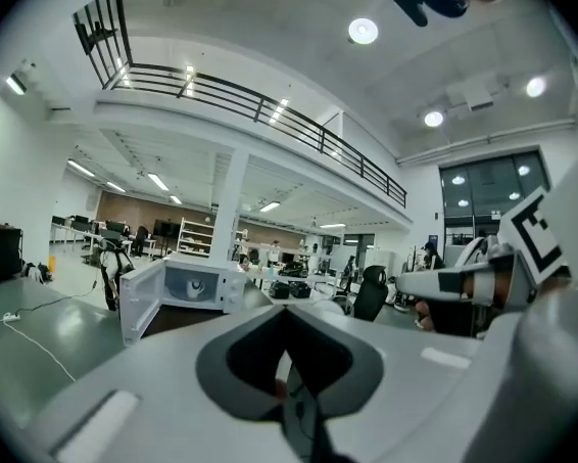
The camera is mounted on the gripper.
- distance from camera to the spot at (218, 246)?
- 5.4 feet
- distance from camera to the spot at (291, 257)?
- 20.5 feet
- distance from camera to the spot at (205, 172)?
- 10.0 feet
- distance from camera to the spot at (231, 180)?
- 5.7 feet
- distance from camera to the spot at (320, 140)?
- 8.9 feet
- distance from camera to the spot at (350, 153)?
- 10.2 feet
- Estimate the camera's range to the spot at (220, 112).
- 5.1 feet
